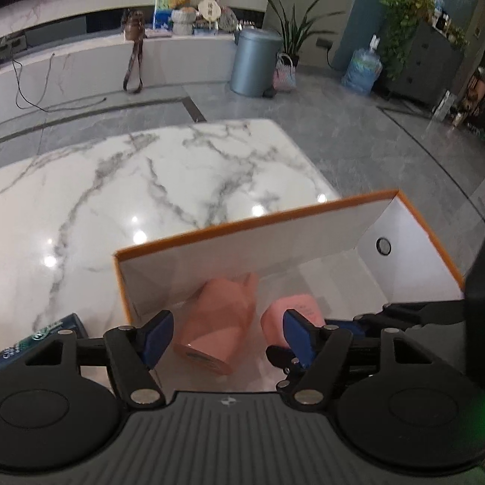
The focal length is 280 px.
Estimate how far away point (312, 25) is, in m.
1.470
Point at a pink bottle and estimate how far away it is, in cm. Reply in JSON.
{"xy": [211, 337], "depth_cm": 20.4}
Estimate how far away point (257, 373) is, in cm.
24.1
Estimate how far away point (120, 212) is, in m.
0.325
